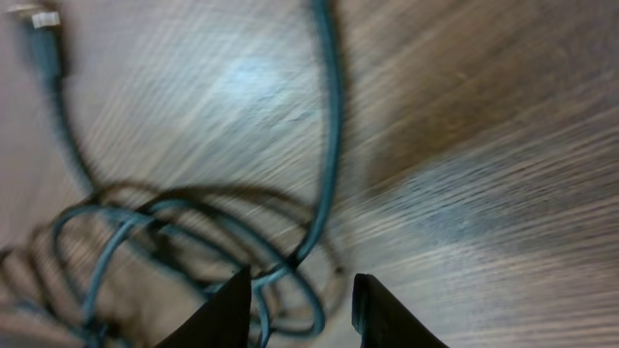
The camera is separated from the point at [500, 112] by 8.2 cm.
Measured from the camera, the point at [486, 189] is 9.5 cm away.
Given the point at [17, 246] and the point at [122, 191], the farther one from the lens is the point at [17, 246].
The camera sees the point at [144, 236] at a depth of 17.7 cm.
